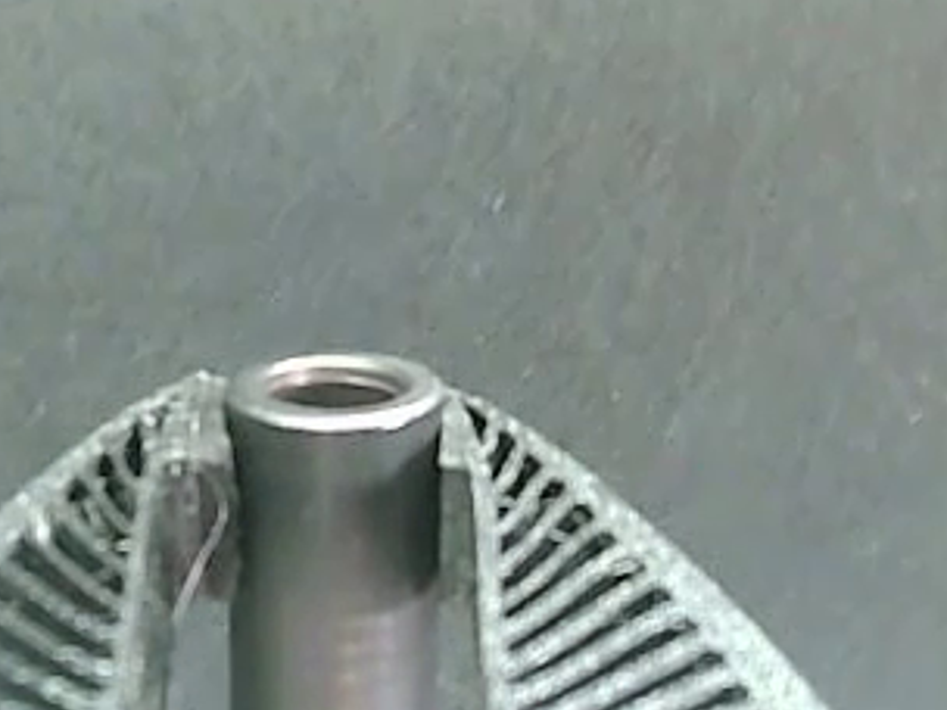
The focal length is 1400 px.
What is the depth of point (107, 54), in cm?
23.5
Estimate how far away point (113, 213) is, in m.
0.223
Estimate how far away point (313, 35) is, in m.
0.262
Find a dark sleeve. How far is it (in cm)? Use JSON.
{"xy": [331, 571], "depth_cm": 12.5}
